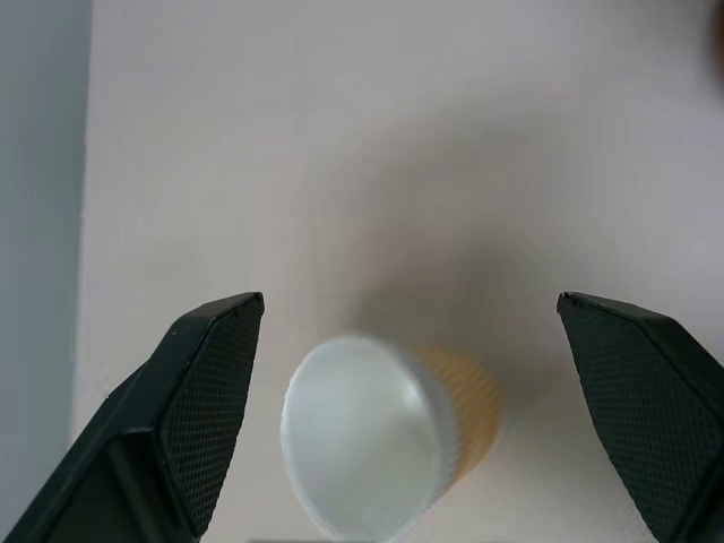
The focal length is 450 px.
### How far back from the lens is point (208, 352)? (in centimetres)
Point (208, 352) sits about 7.1 centimetres away.

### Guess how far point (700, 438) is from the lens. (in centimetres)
The camera is 6.1 centimetres from point (700, 438).

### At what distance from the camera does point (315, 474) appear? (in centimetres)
18.4 centimetres or so.

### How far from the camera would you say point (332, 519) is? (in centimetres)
Around 17.5 centimetres.

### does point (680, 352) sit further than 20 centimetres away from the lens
No.

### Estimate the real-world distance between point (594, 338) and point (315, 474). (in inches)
About 5.3 inches.

